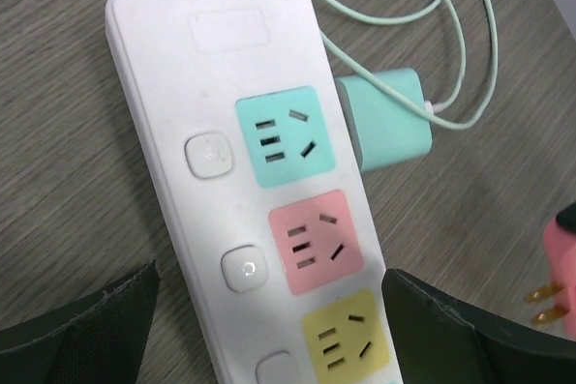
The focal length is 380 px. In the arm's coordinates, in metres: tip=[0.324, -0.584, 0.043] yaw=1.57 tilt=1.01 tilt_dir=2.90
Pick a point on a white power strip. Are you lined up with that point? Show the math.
White power strip: pixel (226, 75)
Where the gripper would land if it went straight down: (273, 273)
Gap right in the image ≈ -0.023 m
Gap up in the image ≈ 0.071 m
Image right, in the arm's axes = (cos(yaw), sin(yaw)) = (cos(1.57), sin(1.57)) = (0.001, 1.000)
Image up, in the arm's axes = (-sin(yaw), cos(yaw)) = (-1.000, 0.001)
Move = gap right * image right + gap up * image up = -0.023 * (0.001, 1.000) + 0.071 * (-1.000, 0.001) = (-0.071, -0.023) m
New position = tip + move = (0.324, -0.584) + (-0.071, -0.023) = (0.253, -0.607) m
Length of the move = sqrt((-0.071)^2 + (-0.023)^2) = 0.075 m
Lined up (within 0.02 m)? 0.075 >= 0.02, so no
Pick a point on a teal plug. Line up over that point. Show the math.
Teal plug: pixel (389, 135)
Where the gripper would land if it went straight down: (273, 273)
Gap right in the image ≈ 0.050 m
Gap up in the image ≈ 0.059 m
Image right, in the arm's axes = (cos(yaw), sin(yaw)) = (cos(1.57), sin(1.57)) = (0.001, 1.000)
Image up, in the arm's axes = (-sin(yaw), cos(yaw)) = (-1.000, 0.001)
Move = gap right * image right + gap up * image up = 0.050 * (0.001, 1.000) + 0.059 * (-1.000, 0.001) = (-0.059, 0.050) m
New position = tip + move = (0.324, -0.584) + (-0.059, 0.050) = (0.265, -0.534) m
Length of the move = sqrt((-0.059)^2 + 0.050^2) = 0.077 m
Lined up already (within 0.02 m)? 0.077 >= 0.02, so no
